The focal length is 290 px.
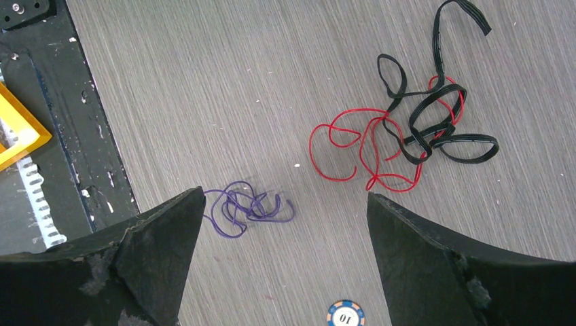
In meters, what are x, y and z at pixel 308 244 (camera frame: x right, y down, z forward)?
(0.021, 0.087, 0.319)

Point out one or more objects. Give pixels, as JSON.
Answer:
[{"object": "small purple cable", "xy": [244, 207]}, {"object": "red cable", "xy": [370, 153]}]

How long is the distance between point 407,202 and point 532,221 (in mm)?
124

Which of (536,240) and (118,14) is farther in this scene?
(118,14)

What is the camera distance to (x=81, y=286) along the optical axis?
0.063 metres

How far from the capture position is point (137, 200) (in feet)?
1.107

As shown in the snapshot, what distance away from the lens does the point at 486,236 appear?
299 mm

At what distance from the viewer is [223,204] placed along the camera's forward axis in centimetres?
32.0

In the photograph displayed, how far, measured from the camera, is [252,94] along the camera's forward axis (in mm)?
316

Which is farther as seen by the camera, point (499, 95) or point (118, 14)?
point (118, 14)

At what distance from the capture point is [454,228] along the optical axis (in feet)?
0.990

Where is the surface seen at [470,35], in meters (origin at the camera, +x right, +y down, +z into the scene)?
(0.179, -0.127, 0.289)

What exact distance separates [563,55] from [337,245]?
0.289 meters

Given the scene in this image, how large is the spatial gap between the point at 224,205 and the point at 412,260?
0.845 ft

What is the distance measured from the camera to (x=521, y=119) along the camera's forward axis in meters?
0.288

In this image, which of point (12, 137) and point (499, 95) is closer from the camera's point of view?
point (499, 95)

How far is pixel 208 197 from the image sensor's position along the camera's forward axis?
1.076 ft

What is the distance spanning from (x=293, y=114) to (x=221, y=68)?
0.094 metres
